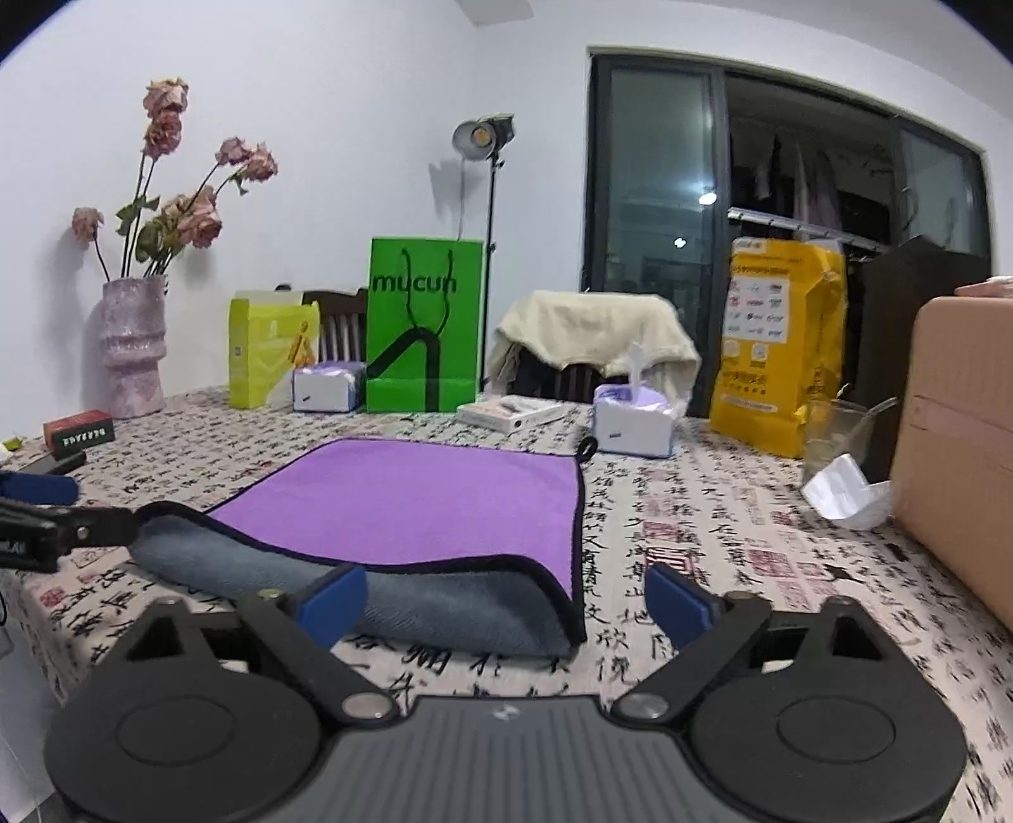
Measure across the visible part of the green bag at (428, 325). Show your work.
Real size ~ 17.0 cm
Edges: (366, 323), (479, 327)
Size in the image = sqrt((479 - 366)**2 + (327 - 323)**2) = 113 px
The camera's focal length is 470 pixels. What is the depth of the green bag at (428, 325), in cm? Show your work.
Distance = focal length * real size / size in the image = 470 * 17.0 / 113 = 70.7 cm
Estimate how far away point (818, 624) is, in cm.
7.1
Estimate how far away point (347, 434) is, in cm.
57.2
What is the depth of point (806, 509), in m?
0.394
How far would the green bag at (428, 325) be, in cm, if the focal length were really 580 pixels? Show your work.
Distance = focal length * real size / size in the image = 580 * 17.0 / 113 = 87.3 cm
